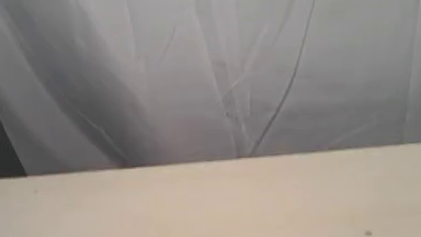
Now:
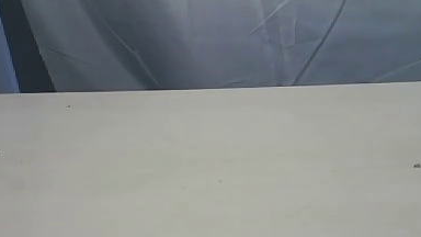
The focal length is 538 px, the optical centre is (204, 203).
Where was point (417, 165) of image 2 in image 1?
[368, 232]
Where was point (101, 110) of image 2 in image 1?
[68, 193]
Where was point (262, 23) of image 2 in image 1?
[219, 99]
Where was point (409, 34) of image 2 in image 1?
[355, 103]
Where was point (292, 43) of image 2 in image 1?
[248, 115]
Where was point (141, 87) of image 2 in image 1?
[108, 162]
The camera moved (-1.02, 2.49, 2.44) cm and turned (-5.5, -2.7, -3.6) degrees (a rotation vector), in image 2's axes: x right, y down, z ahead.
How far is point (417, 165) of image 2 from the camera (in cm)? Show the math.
In image 1: (368, 232)
Lens distortion: small
Corrected for the turn = (368, 232) rotated by (5.5, 2.7, 3.6) degrees = (395, 192)
Disparity in y = 192 − 165 = 27 px
Pixels from centre = 192 − 203 = -11 px
Depth = (focal length × move down − pixels from centre × move ahead) ÷ disparity = (538 × 2.49 − (-11) × 2.44) ÷ 27 = (1339.62 − (-26.84)) ÷ 27 = 1366.46 ÷ 27 = 50.6 cm
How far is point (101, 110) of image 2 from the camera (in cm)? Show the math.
In image 1: (68, 193)
Lens distortion: small
Corrected for the turn = (68, 193) rotated by (5.5, 2.7, 3.6) degrees = (96, 134)
Disparity in y = 134 − 110 = 24 px
Pixels from centre = 134 − 203 = -69 px
Depth = (focal length × move down − pixels from centre × move ahead) ÷ disparity = (538 × 2.49 − (-69) × 2.44) ÷ 24 = (1339.62 − (-168.36)) ÷ 24 = 1507.98 ÷ 24 = 62.8 cm
